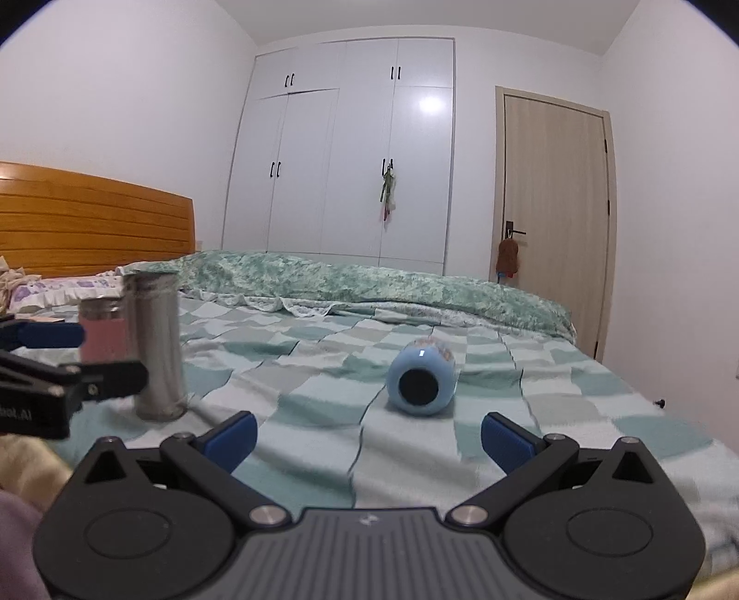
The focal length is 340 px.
- From where the camera sits, does the wooden headboard seen at [93, 217] lie nearer than the tall steel flask seen at [156, 344]?
A) Yes
B) No
- B
- Quick one: depth of the pink flask seen at [103, 330]?
A) 0.292 m
B) 0.425 m
- A
- distance from camera to point [378, 229]?
A) 1.141 m
B) 0.589 m
C) 2.208 m
- C
- Next, the distance between the tall steel flask seen at [156, 344] and the pink flask seen at [103, 330].
A) 0.064 m
B) 0.095 m
- B
